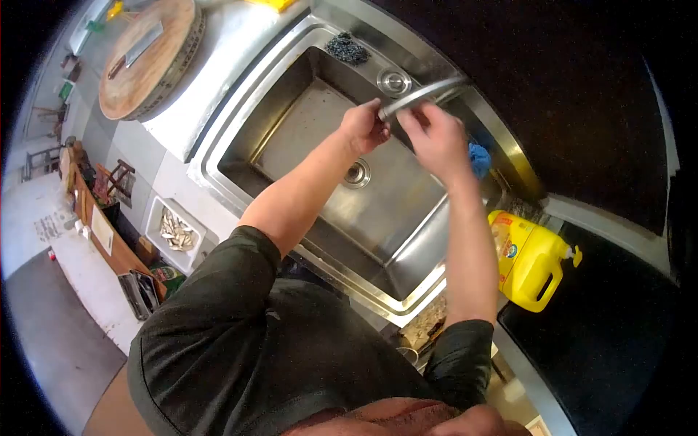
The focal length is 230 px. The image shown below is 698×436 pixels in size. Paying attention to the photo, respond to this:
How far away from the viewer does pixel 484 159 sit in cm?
46.5

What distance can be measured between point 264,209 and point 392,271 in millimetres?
560

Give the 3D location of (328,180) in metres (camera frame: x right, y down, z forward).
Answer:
(-0.019, -0.071, 0.343)

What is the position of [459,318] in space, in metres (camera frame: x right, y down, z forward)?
(0.179, 0.140, 0.286)

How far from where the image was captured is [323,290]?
479mm

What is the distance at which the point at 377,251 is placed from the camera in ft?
2.74

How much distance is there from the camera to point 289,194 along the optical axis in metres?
0.32

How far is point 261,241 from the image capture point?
289 millimetres

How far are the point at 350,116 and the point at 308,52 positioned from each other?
42.6 centimetres

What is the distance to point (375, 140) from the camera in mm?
394

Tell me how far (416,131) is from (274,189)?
21.8 centimetres

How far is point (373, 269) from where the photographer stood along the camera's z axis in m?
0.88

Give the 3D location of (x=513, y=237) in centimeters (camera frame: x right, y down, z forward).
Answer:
(40.9, 2.6, 41.8)

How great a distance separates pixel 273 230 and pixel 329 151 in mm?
151

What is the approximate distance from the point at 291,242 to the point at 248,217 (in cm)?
7.5

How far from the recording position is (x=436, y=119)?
0.806 ft

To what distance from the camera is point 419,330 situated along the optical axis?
25.99 inches

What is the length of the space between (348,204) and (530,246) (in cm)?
58.7
